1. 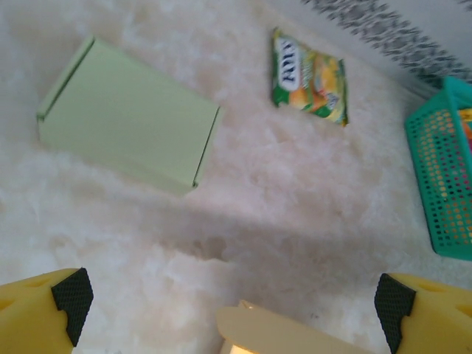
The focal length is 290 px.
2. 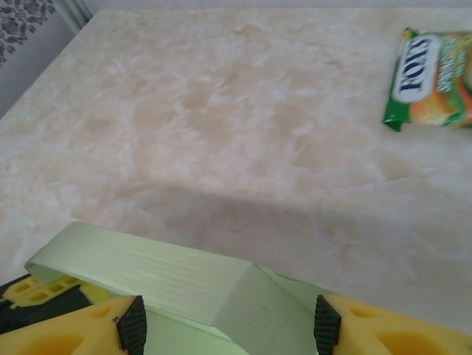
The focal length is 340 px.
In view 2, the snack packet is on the right.
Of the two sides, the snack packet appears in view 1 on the right.
